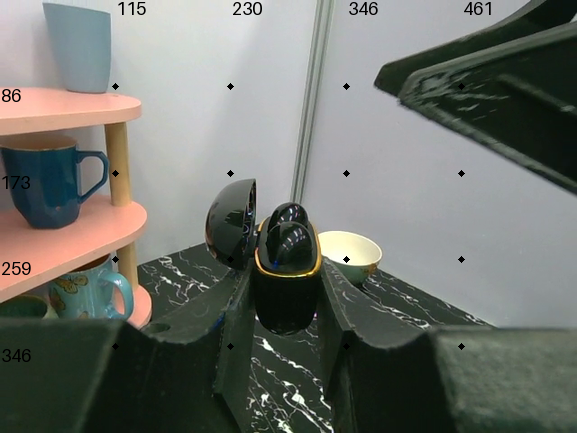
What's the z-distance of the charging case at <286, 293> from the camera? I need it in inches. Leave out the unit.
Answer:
4.5
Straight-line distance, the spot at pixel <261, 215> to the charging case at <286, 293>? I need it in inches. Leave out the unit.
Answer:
35.3
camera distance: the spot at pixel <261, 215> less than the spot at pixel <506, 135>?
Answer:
no
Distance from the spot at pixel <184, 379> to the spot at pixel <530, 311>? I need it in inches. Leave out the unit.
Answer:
34.0
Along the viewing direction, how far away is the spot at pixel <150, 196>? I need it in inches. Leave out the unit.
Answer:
27.9
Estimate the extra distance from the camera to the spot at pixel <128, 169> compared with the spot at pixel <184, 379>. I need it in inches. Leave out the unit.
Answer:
19.2
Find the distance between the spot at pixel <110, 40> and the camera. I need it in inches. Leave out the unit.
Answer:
19.5
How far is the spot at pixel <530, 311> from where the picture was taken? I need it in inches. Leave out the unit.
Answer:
28.5
